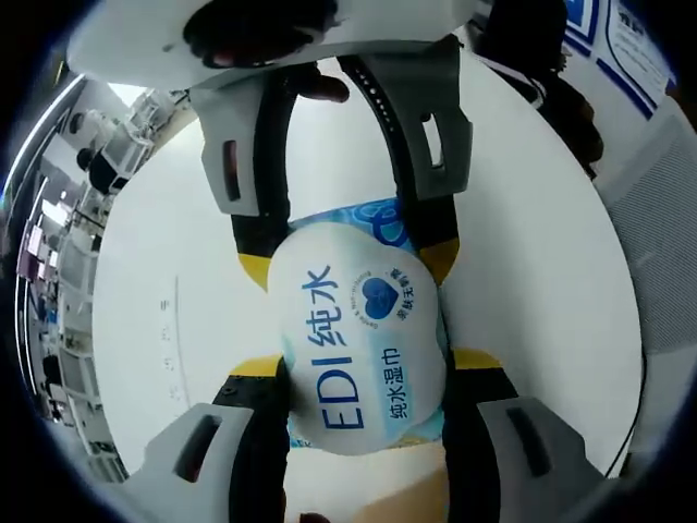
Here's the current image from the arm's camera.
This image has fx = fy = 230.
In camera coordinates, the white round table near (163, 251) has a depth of 27.1 cm.
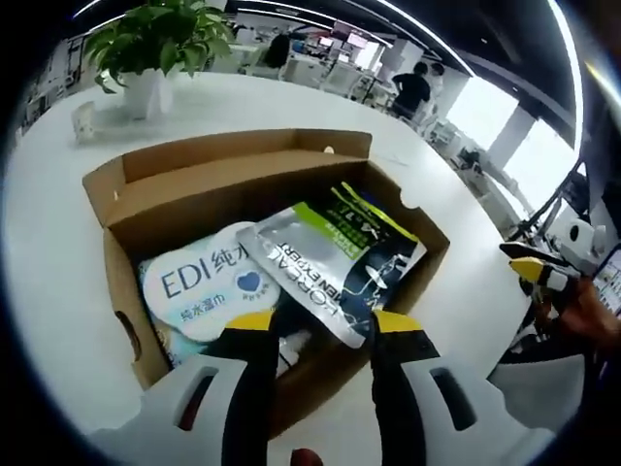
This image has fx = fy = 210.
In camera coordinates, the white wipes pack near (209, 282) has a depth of 11.9 cm.
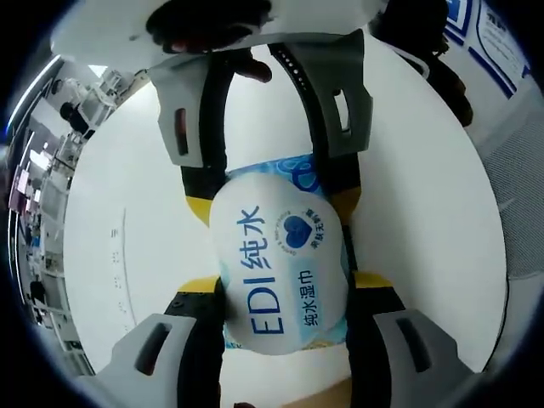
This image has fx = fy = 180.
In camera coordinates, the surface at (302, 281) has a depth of 8.2 cm.
